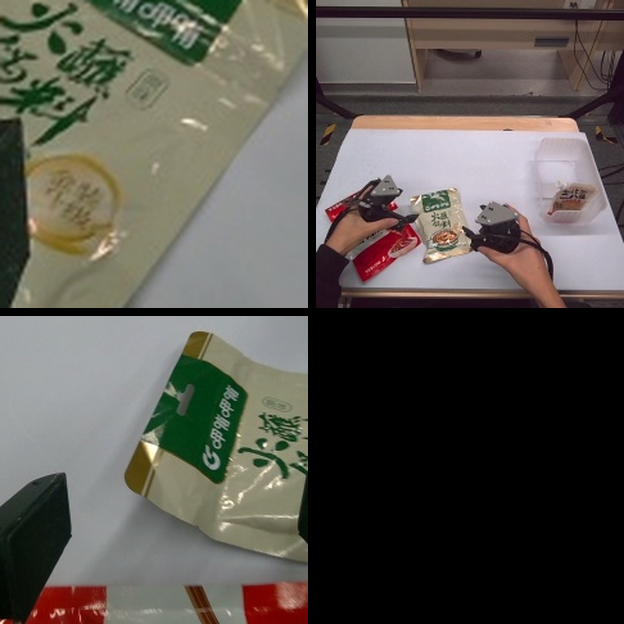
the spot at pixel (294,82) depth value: 22.5cm
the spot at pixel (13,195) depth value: 9.7cm
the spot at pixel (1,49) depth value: 19.9cm
